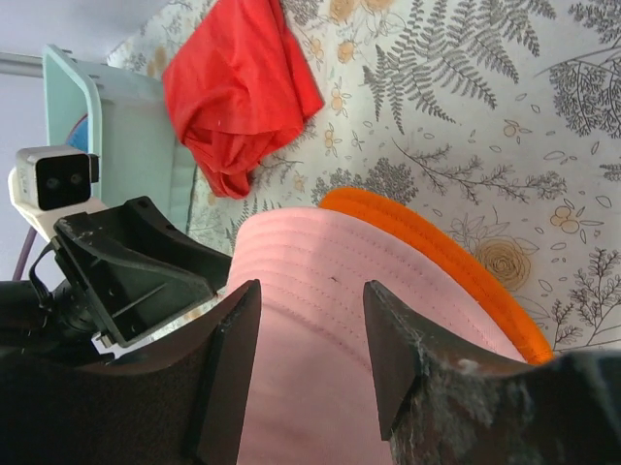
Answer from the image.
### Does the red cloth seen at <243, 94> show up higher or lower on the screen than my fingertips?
higher

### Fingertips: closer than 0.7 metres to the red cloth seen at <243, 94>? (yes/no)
yes

